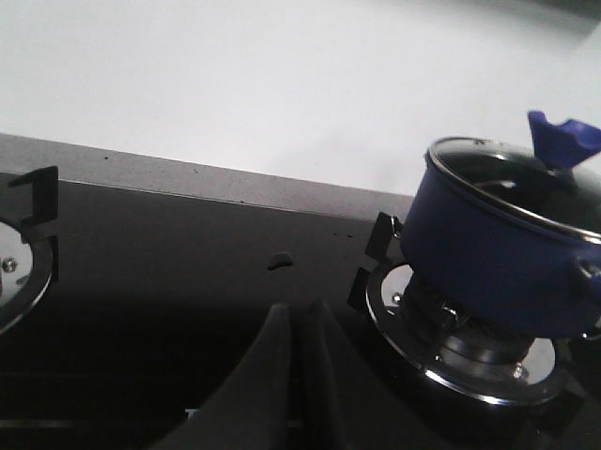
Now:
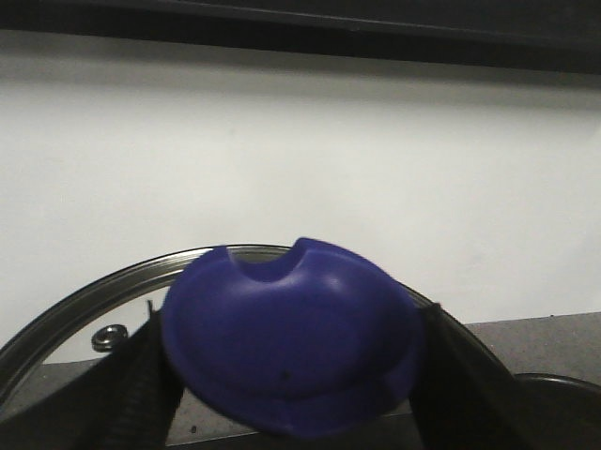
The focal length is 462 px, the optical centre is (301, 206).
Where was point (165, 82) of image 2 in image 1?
out of view
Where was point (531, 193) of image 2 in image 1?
[515, 82]
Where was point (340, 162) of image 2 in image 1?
[372, 22]
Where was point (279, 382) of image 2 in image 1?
moved
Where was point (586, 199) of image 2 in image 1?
[560, 96]
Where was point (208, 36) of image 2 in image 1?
out of view
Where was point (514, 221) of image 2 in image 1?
[500, 105]
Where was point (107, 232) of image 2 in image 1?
[196, 47]
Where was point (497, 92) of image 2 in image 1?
out of view
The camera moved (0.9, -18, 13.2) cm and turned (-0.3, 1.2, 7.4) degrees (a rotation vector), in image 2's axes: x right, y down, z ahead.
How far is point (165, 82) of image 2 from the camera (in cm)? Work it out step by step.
Match in image 1: out of view, so can't triangulate
Estimated depth ≈ 32.5 cm
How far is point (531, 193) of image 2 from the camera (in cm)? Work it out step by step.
Match in image 1: (515, 82)
Lens distortion: small
Corrected for the turn = (515, 82) rotated by (0.3, -1.2, -7.4) degrees = (486, 55)
Shift in y = 55 - 193 = -138 px
Pixels from centre = 55 - 206 = -151 px
Depth = (focal length × move down - pixels from centre × move ahead) / shift = (462 × (-18) - (-151) × 13.2) / (-138) = (-8316 - (-1993.2)) / (-138) = -6322.8 / (-138) = 45.8 cm
